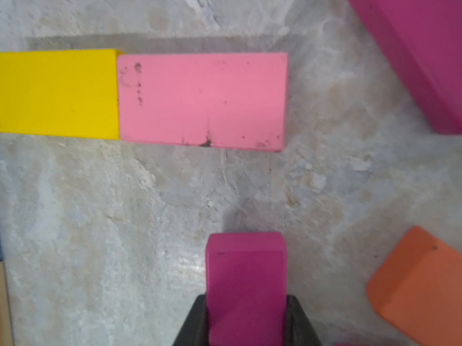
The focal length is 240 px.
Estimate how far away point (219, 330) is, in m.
0.081
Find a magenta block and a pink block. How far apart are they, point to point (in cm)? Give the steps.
Magenta block: pixel (245, 256), depth ≈ 7.9 cm
Pink block: pixel (212, 99), depth ≈ 8.1 cm
Gap in the image plane ≈ 5.1 cm
Depth gap = 8.1 − 7.9 = 0.2 cm
Distance = √(gap in the image plane² + depth gap²) = √(5.1² + 0.2²) = 5.1 cm
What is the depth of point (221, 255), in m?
0.080
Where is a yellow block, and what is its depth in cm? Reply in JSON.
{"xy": [54, 89], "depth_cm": 9.4}
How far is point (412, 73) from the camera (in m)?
0.072
